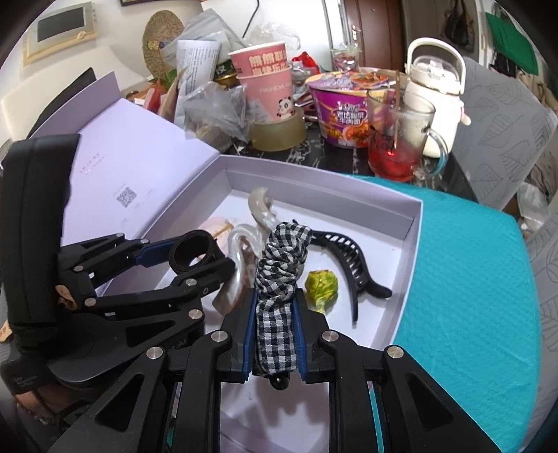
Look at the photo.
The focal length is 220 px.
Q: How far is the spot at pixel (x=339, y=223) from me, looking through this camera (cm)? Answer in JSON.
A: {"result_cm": 20.7}
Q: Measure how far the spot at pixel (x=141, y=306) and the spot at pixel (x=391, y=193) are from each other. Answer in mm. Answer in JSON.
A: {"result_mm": 189}
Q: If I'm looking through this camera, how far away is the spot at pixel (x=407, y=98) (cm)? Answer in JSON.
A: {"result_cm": 19.6}
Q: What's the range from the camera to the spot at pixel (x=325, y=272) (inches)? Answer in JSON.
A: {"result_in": 6.3}
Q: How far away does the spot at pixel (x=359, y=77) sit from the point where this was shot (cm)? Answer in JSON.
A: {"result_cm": 25.4}
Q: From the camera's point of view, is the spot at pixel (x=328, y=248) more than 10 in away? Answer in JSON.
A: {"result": false}
